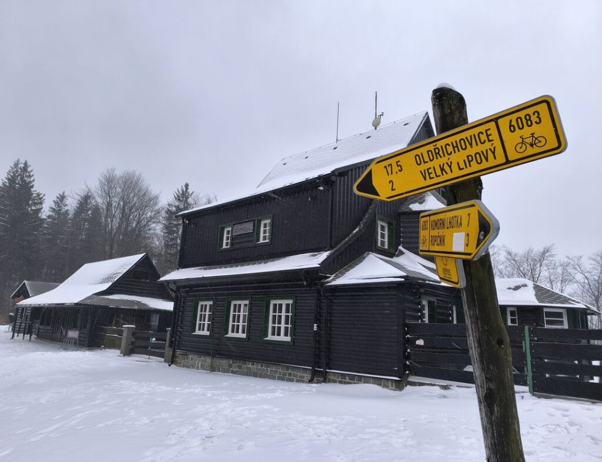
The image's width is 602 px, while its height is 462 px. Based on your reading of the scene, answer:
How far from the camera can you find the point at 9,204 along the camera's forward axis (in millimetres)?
54938

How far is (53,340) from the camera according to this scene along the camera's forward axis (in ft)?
95.2

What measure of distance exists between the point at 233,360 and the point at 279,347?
2.44 meters

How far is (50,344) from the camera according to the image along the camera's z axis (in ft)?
89.7

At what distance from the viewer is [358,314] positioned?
12266 mm

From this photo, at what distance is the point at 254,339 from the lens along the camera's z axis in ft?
48.4

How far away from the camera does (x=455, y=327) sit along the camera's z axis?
10.2 m

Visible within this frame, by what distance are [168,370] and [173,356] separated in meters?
2.68

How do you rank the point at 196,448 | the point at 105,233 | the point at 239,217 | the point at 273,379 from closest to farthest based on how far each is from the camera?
the point at 196,448 < the point at 273,379 < the point at 239,217 < the point at 105,233

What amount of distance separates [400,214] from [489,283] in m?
13.5

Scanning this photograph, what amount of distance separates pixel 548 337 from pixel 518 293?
1004 centimetres

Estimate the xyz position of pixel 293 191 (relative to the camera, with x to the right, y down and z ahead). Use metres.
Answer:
(-0.30, -1.49, 15.39)

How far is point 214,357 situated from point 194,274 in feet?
12.0

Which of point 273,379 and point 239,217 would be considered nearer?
point 273,379

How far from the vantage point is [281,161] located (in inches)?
896

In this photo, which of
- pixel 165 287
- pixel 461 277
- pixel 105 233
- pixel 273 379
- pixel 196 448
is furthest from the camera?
pixel 105 233

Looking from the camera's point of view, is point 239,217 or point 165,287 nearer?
point 239,217

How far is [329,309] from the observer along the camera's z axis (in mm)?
12961

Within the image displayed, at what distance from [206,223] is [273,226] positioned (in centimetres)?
463

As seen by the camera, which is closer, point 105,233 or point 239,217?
point 239,217

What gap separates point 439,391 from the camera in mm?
10086

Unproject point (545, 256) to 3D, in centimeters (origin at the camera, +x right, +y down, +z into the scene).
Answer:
(3114, 326, 5150)

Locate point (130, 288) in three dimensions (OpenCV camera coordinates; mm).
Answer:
(-11651, 3964, 27656)
